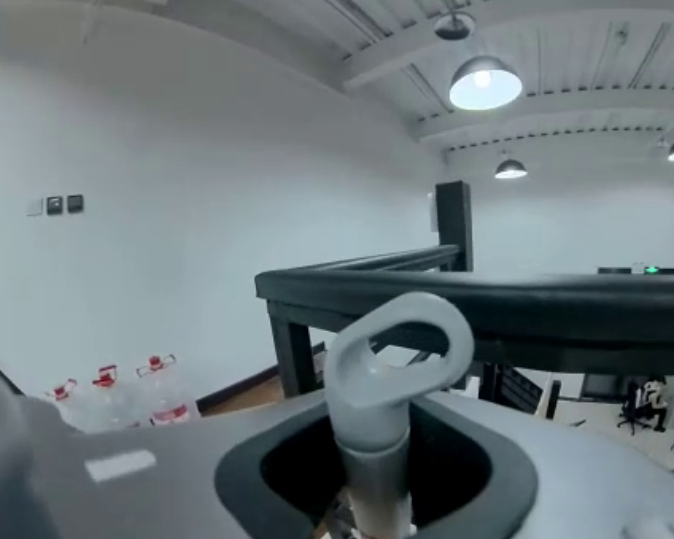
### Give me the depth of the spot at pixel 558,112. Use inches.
80.7 in

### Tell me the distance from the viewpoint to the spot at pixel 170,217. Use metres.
1.371 m

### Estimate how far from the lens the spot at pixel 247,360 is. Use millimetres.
1799 mm

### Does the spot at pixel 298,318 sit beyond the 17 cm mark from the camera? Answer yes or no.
yes

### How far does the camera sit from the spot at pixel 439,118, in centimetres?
326.8 cm

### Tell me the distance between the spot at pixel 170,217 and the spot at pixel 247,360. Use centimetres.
114.3 cm

